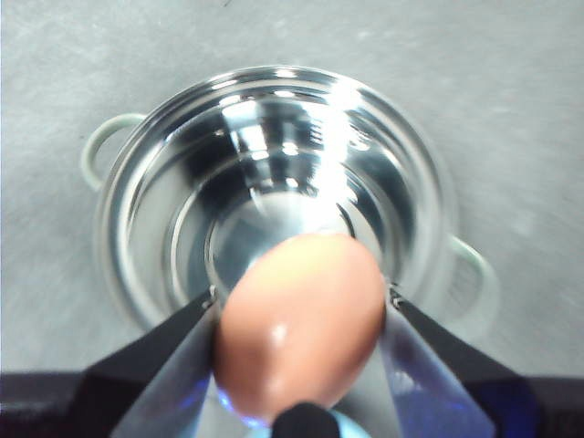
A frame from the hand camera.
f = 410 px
Is the egg small enough across to fit a 1 inch opening? (yes/no)

no

Measure longest side of the egg. No need to be exact.

2 inches

